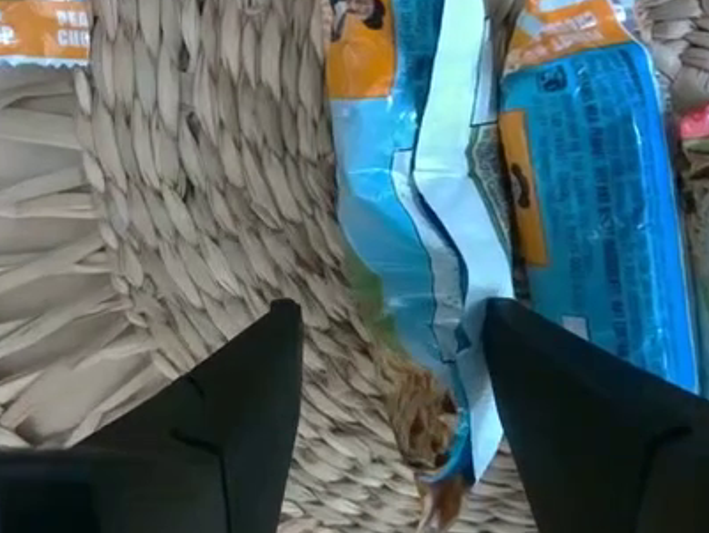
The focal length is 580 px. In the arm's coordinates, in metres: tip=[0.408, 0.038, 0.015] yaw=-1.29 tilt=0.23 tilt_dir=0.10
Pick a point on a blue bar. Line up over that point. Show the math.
Blue bar: pixel (409, 165)
Where the gripper would land: (406, 328)
Gap right in the image ≈ -0.002 m
Gap up in the image ≈ 0.031 m
Image right, in the arm's axes = (cos(yaw), sin(yaw)) = (cos(-1.29), sin(-1.29)) = (0.277, -0.961)
Image up, in the arm's axes = (-sin(yaw), cos(yaw)) = (0.961, 0.277)
Move = gap right × image right + gap up × image up = -0.002 × (0.277, -0.961) + 0.031 × (0.961, 0.277) = (0.029, 0.011) m
Goal = tip + move = (0.408, 0.038) + (0.029, 0.011) = (0.437, 0.049) m
Distance to move = √(0.029² + 0.011²) = 0.031 m
Lined up already (within 0.02 m)? 0.031 ≥ 0.02, so no
